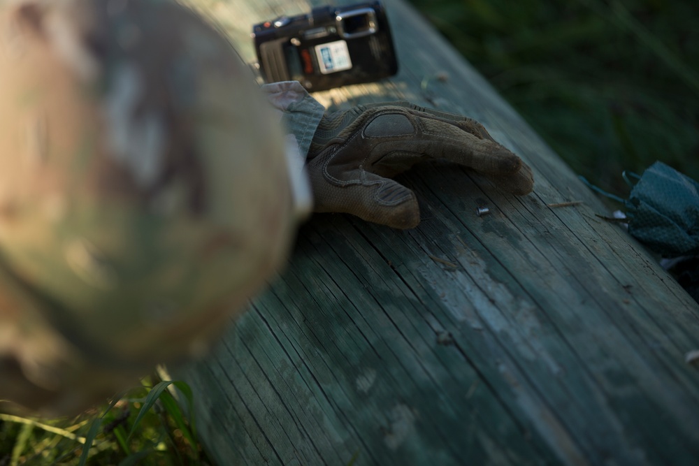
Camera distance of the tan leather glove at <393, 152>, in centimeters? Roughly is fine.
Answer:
~85 cm.
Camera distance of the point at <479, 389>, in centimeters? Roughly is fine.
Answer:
~72 cm.
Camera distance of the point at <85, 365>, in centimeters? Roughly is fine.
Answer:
~60 cm.
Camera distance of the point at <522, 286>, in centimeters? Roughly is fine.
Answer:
~77 cm.
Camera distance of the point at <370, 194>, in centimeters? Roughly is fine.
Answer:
~80 cm.
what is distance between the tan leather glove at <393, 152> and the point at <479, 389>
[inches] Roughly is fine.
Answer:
~9 in.
